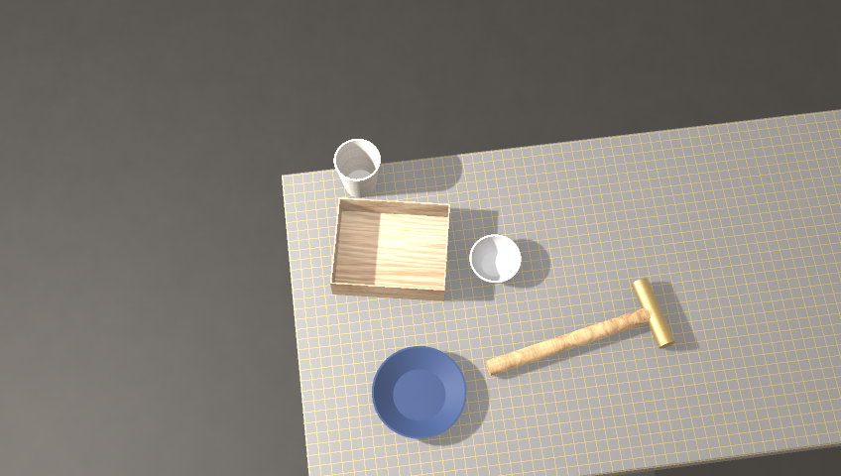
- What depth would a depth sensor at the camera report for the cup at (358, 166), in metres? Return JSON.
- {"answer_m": 1.90}
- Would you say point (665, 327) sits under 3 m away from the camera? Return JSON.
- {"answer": true}
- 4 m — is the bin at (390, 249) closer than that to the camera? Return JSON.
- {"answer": true}
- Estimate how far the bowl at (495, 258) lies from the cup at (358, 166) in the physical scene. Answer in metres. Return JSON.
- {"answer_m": 0.27}
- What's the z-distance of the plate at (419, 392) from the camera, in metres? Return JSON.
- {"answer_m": 1.76}
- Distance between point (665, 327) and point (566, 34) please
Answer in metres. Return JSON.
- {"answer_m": 1.12}
